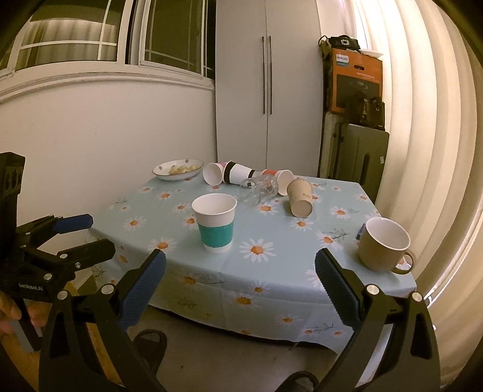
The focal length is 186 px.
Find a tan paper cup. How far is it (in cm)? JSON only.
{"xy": [299, 197], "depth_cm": 41.1}
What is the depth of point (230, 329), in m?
0.382
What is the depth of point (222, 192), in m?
0.559
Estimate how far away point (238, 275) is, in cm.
28.2
